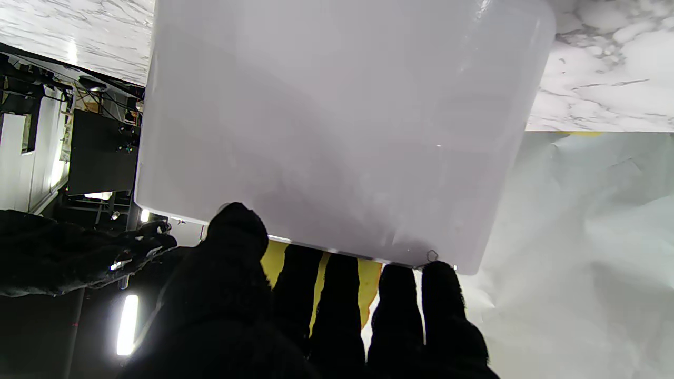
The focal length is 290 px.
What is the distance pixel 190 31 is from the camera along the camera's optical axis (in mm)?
128

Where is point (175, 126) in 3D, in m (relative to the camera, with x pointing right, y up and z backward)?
(-0.073, 0.035, -0.134)

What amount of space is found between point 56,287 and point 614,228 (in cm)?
83.4

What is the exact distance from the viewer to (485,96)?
14.5 centimetres

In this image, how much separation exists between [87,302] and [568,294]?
498.0cm

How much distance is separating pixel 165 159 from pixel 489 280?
76.2 cm

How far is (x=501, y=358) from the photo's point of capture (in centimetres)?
63.4

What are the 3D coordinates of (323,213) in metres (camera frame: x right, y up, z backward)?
(-0.003, -0.006, -0.139)

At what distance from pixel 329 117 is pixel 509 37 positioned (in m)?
0.101

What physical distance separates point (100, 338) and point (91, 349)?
0.159 m

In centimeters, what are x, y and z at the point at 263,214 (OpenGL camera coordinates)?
(-3.2, -0.6, -13.7)

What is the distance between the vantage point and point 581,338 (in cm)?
54.0

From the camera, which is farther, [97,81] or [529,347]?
[97,81]

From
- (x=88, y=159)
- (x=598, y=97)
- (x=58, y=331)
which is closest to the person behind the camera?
(x=598, y=97)

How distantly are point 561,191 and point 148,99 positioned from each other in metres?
0.768

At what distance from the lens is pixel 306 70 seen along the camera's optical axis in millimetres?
129

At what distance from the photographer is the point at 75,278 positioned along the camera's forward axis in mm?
191

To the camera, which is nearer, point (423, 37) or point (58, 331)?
point (423, 37)

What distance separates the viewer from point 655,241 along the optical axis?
508 millimetres

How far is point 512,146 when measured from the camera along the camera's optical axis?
0.482 feet

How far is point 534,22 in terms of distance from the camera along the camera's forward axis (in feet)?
0.479

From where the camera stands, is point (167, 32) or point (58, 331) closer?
point (167, 32)

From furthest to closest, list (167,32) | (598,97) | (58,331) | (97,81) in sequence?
(58,331) → (97,81) → (598,97) → (167,32)
